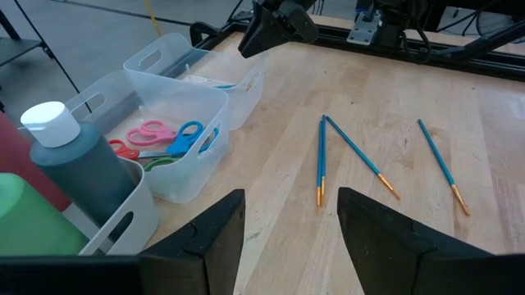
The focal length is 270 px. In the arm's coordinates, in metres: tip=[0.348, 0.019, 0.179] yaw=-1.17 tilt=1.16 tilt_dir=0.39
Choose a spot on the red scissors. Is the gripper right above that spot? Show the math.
Red scissors: at (148, 155)
Where the gripper would land: below the picture
Error right in the picture ≈ -0.166 m
Error up in the picture ≈ 0.193 m
Picture right, in the arm's axes = (cos(yaw), sin(yaw)) = (cos(-1.17), sin(-1.17)) = (0.390, -0.921)
Picture up, in the arm's axes = (-sin(yaw), cos(yaw)) = (0.921, 0.390)
Move = error right × picture right + error up × picture up = -0.166 × (0.390, -0.921) + 0.193 × (0.921, 0.390) = (0.113, 0.228) m
New position = tip + move = (0.348, 0.019) + (0.113, 0.228) = (0.461, 0.247) m
Length of the move = √(0.113² + 0.228²) = 0.254 m
Lined up (within 0.02 m)? 0.254 ≥ 0.02, so no
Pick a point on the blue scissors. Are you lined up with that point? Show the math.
Blue scissors: at (177, 148)
Where the gripper would land: below the picture
Error right in the picture ≈ -0.126 m
Error up in the picture ≈ 0.199 m
Picture right, in the arm's axes = (cos(yaw), sin(yaw)) = (cos(-1.17), sin(-1.17)) = (0.390, -0.921)
Picture up, in the arm's axes = (-sin(yaw), cos(yaw)) = (0.921, 0.390)
Move = error right × picture right + error up × picture up = -0.126 × (0.390, -0.921) + 0.199 × (0.921, 0.390) = (0.134, 0.194) m
New position = tip + move = (0.348, 0.019) + (0.134, 0.194) = (0.482, 0.213) m
Length of the move = √(0.134² + 0.194²) = 0.236 m
Lined up (within 0.02 m)? 0.236 ≥ 0.02, so no
